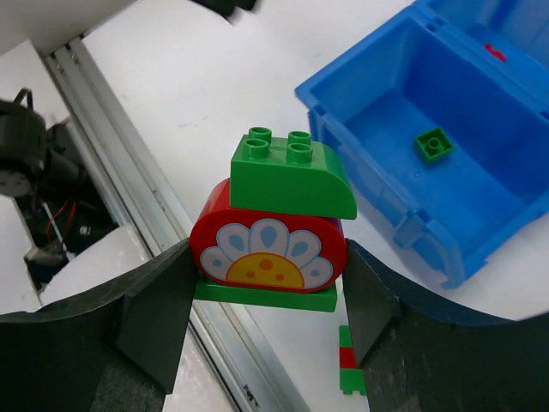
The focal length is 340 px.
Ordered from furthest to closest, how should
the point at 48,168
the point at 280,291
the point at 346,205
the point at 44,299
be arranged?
the point at 44,299, the point at 48,168, the point at 280,291, the point at 346,205

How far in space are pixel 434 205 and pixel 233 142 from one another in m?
0.26

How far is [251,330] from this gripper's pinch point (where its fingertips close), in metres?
0.26

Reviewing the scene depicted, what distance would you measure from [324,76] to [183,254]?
0.862 ft

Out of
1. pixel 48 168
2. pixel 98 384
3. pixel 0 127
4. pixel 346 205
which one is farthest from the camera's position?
pixel 48 168

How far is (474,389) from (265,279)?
96 mm

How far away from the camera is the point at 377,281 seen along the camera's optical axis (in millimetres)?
94

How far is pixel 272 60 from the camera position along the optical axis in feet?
1.58

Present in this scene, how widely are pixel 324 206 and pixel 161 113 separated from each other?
0.43 m

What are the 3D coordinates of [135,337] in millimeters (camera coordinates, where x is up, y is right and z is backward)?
(-34, -37, -85)

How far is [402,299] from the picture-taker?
0.268ft

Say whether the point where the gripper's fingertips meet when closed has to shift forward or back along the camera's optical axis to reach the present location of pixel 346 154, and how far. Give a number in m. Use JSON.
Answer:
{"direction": "forward", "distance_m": 0.203}

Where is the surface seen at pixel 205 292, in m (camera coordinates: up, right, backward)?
(-0.038, -0.033, -0.145)

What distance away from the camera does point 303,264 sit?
0.13 metres

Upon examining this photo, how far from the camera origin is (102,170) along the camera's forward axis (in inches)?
18.42

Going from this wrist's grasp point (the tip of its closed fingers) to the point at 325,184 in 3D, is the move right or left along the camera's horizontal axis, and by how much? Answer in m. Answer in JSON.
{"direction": "right", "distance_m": 0.021}

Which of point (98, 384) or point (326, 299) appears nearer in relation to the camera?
point (98, 384)

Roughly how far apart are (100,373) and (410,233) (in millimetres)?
290

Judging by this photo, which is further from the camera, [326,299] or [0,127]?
[0,127]

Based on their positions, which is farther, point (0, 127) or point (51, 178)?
point (51, 178)

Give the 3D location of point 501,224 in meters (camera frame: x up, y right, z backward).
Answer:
(-0.021, 0.224, -0.340)

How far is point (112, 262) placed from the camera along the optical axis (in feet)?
1.35

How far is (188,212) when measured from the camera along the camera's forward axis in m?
0.43

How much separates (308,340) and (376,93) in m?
0.31

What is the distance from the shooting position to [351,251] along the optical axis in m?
0.13

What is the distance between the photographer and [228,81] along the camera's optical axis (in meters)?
0.48

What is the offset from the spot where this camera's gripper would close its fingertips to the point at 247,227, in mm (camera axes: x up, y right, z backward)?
(10, -7, 22)
